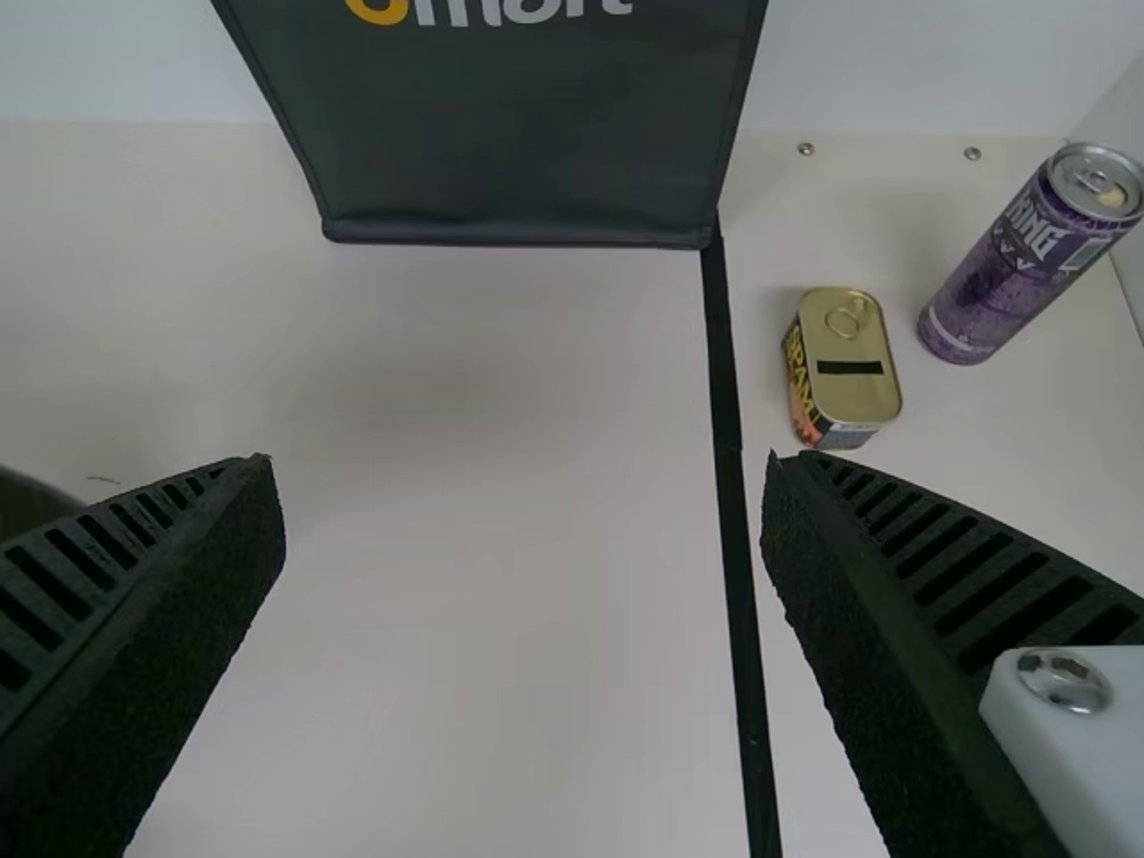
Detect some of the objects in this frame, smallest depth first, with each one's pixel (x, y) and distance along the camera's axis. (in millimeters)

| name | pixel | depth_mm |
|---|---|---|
| purple beverage can | [1085, 197] | 369 |
| black fabric bag | [513, 122] | 438 |
| gold tin can | [844, 388] | 439 |

